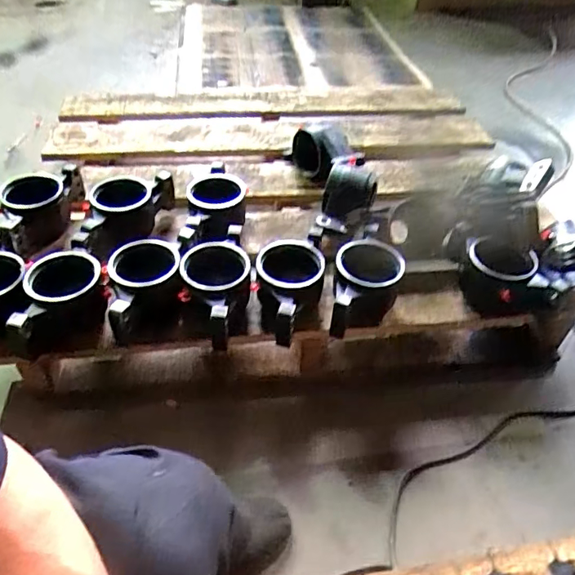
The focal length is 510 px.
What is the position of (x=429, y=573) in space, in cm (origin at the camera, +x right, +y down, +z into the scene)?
(17.5, 35.3, 62.8)

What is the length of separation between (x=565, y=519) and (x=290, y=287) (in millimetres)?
556

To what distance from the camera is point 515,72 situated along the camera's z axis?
2513 mm

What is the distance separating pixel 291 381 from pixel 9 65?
1757mm

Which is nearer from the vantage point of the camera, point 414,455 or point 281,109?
point 414,455

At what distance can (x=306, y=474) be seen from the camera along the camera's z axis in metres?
0.826

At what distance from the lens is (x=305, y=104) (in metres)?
1.587

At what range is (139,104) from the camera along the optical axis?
1413 mm

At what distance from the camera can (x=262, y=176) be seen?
4.098 ft

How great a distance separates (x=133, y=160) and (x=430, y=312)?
0.853m

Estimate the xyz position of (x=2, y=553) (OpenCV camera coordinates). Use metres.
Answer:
(-0.132, 0.123, 0.235)

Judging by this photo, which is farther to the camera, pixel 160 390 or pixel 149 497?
pixel 160 390

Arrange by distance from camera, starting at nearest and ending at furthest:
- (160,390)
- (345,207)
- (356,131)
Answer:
(160,390), (345,207), (356,131)

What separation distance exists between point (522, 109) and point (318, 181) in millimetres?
1212

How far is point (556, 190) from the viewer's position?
5.145 feet

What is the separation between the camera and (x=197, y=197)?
0.991 metres

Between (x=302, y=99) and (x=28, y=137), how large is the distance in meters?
0.823

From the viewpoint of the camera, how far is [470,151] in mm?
1445

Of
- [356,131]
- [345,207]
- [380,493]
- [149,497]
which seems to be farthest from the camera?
[356,131]

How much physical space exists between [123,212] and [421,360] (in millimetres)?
642

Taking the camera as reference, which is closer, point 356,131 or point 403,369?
point 403,369

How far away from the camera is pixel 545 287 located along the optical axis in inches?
34.63

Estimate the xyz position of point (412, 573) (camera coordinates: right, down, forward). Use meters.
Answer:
(0.153, 0.352, 0.625)
